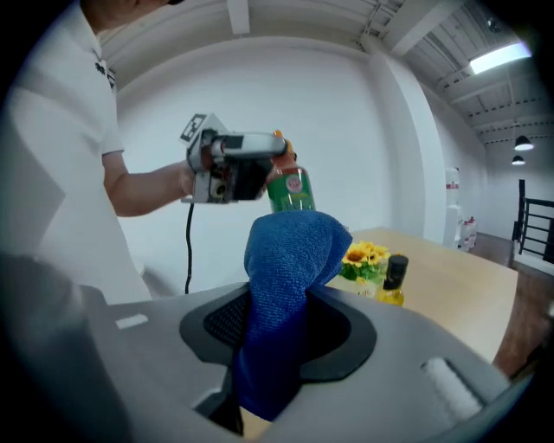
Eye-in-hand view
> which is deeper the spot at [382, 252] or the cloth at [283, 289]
The spot at [382, 252] is deeper.
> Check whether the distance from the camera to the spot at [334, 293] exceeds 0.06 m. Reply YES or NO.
YES
